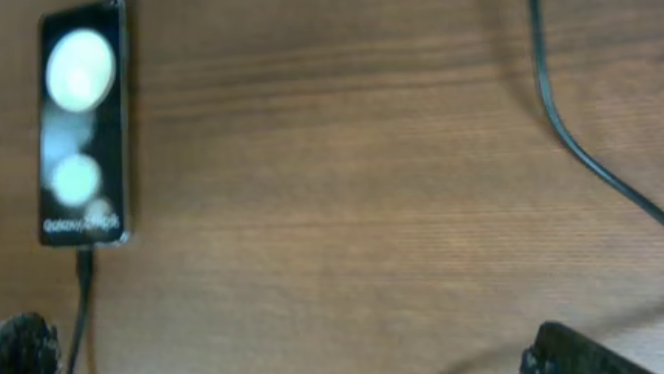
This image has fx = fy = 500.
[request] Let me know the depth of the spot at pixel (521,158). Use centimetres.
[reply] Close to 25.6 centimetres.
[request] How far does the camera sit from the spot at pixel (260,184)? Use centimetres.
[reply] Its depth is about 29.1 centimetres.
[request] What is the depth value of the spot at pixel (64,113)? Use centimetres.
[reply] I'd estimate 32.6 centimetres.
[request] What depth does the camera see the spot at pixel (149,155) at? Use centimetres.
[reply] I'd estimate 31.3 centimetres.
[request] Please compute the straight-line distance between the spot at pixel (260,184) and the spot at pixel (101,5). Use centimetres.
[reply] Roughly 17.0 centimetres.
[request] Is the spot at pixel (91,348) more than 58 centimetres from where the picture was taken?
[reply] No.
